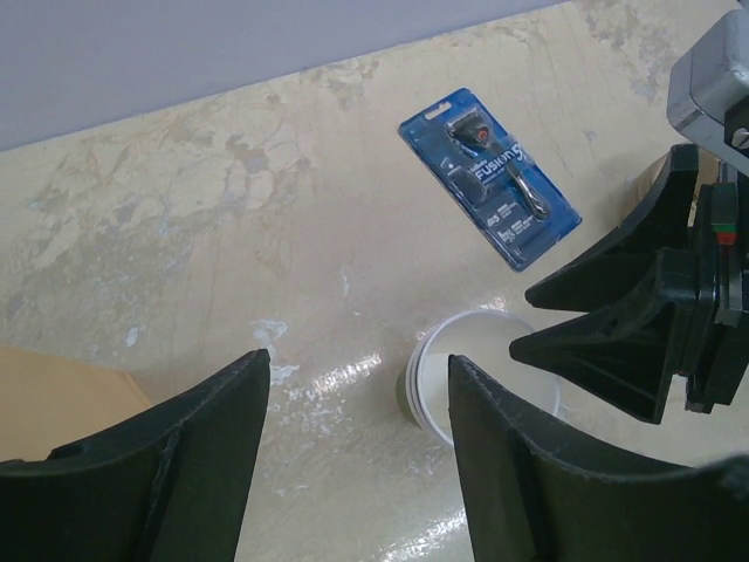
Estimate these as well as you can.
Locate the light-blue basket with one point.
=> I'd need a view that shows the light-blue basket, and this one doesn't.
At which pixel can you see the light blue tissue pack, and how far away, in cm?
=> There isn't a light blue tissue pack in this view.
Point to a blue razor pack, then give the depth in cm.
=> (490, 176), 45.1 cm
